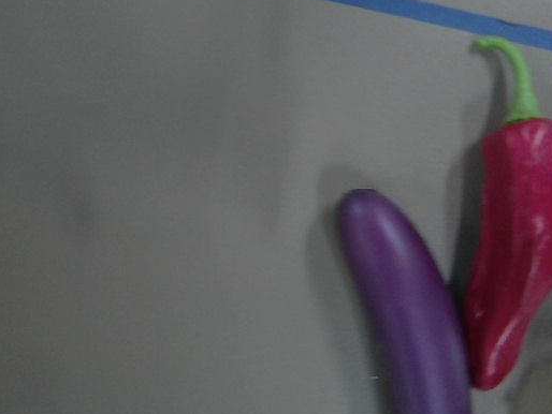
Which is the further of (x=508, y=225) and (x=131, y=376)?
(x=131, y=376)

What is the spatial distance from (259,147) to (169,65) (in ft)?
0.211

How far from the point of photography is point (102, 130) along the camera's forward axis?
26.7 centimetres

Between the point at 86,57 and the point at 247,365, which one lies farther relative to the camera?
the point at 247,365

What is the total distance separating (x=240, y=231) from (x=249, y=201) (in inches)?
0.69

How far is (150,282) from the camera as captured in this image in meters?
0.277

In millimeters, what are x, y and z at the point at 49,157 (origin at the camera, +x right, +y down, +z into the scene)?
(-122, -27, 267)

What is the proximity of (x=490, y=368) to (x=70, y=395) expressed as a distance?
231mm

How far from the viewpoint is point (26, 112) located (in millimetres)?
265

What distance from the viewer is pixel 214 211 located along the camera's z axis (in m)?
0.274

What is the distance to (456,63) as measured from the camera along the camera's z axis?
0.892ft

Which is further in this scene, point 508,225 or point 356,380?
point 356,380

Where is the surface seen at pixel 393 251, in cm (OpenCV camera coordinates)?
(5.9, 2.2, 25.2)

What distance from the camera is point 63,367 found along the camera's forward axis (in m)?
0.280

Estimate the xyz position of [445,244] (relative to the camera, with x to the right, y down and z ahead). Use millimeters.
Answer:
(95, 21, 281)

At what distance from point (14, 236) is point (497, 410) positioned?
0.293 meters

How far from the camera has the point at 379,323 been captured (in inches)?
10.38

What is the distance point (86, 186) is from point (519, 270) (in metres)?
0.230

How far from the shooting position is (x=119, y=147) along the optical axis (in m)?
0.269

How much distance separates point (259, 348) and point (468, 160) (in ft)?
0.518

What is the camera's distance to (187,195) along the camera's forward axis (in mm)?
273
